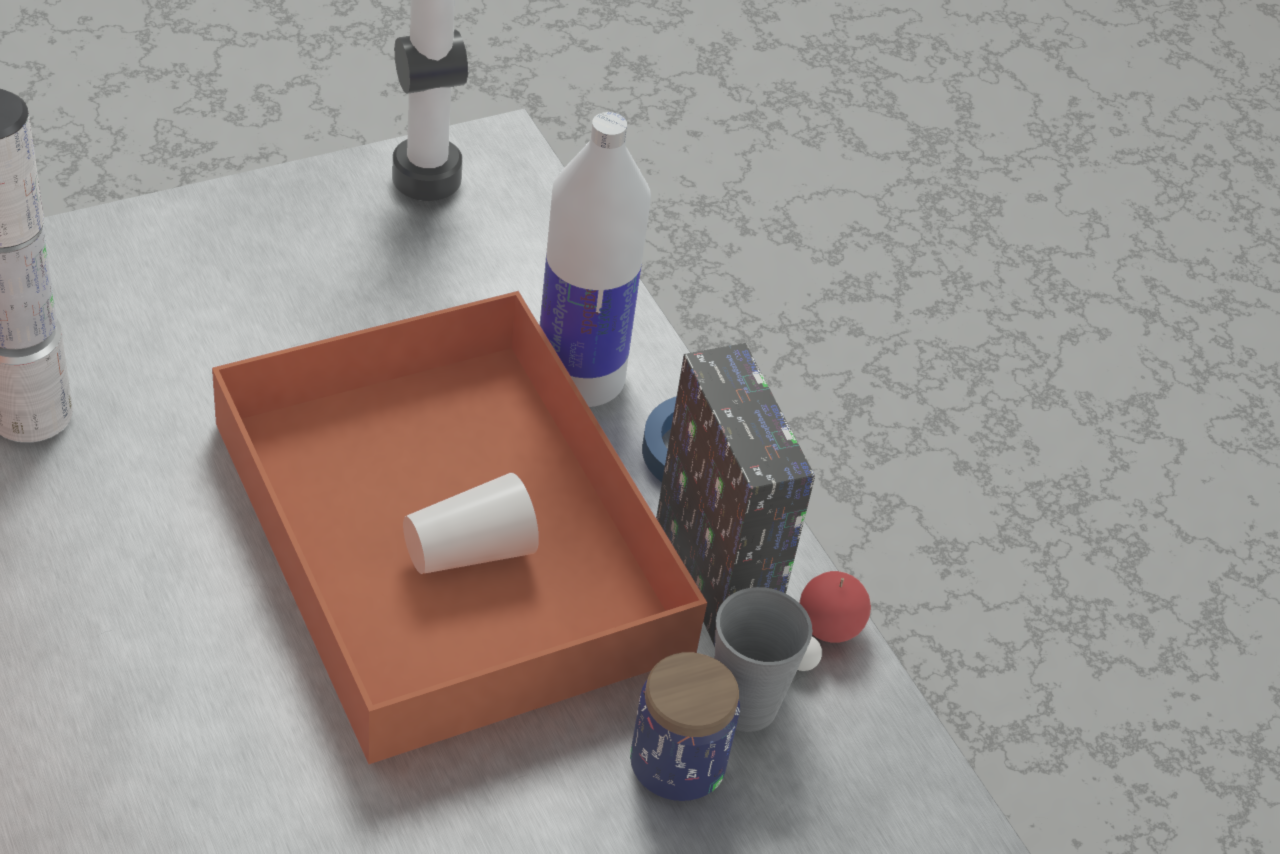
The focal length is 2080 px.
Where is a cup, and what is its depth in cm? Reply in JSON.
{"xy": [763, 638], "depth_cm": 174.5}
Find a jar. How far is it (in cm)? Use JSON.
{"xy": [685, 726], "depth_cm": 161.8}
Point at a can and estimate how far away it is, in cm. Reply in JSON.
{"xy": [35, 391], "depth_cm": 183.2}
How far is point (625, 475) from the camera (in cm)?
182.7
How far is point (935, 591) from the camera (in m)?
2.760
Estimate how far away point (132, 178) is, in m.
3.146
